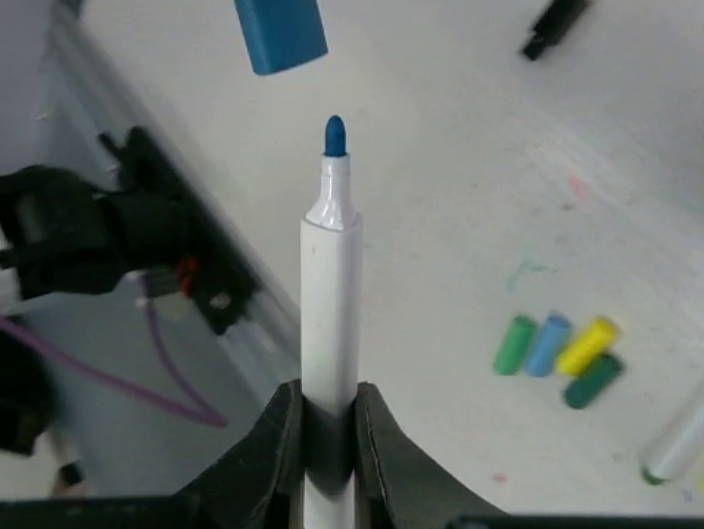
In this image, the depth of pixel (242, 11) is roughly 8.2 cm.
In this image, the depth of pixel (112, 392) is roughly 66.8 cm.
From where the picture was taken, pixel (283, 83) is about 38.9 cm away.
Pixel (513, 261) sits 30.0 cm from the camera.
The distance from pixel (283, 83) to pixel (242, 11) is 32.1 cm.
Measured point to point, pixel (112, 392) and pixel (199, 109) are 37.9 cm apart.
